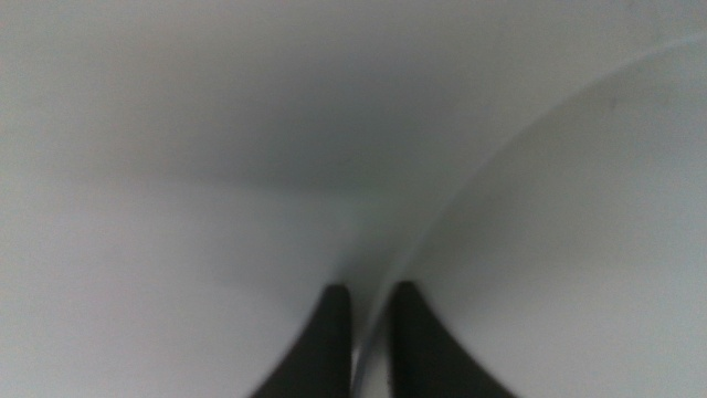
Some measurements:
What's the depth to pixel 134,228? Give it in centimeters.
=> It's 10.5 centimeters away.
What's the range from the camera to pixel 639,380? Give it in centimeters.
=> Roughly 13.9 centimeters.
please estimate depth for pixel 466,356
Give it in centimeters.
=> Close to 8.6 centimeters.
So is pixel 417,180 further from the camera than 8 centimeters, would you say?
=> yes
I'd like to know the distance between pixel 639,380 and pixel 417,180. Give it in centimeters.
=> Roughly 8.8 centimeters.
